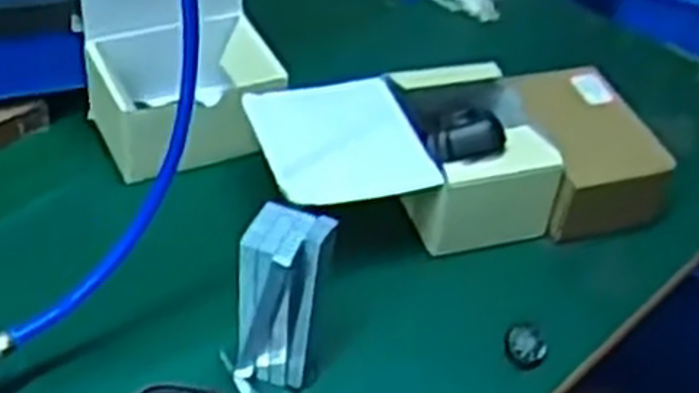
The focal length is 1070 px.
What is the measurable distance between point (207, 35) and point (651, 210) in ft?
1.146

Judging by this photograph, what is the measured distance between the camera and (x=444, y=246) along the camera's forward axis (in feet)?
2.356

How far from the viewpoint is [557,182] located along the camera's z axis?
0.709 meters

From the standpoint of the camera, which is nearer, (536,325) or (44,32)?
(536,325)

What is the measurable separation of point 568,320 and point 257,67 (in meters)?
0.291

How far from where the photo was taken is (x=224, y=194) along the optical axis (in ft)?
2.304

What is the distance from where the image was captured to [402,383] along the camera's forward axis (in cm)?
63.3

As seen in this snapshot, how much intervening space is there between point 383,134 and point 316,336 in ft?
0.477

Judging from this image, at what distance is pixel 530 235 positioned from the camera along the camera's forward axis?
738 millimetres

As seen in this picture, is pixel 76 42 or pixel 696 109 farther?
pixel 696 109

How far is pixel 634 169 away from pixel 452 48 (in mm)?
321

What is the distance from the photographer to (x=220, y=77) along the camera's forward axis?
31.99 inches

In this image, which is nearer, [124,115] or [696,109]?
[124,115]

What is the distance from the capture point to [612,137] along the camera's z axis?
746 mm

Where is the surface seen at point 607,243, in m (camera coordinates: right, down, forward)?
(0.179, 0.033, 0.742)

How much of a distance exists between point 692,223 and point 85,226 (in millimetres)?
423

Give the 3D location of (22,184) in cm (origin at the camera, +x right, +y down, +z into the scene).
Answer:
(-23.2, -0.9, 75.5)

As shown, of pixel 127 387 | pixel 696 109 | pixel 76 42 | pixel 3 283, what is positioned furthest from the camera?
pixel 696 109

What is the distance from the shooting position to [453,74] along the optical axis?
2.520ft

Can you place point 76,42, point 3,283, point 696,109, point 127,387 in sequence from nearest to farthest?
point 127,387 → point 3,283 → point 76,42 → point 696,109

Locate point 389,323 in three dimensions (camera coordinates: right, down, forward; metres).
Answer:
(0.025, 0.080, 0.667)

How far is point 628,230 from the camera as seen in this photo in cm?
76.0

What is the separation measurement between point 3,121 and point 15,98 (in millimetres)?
19
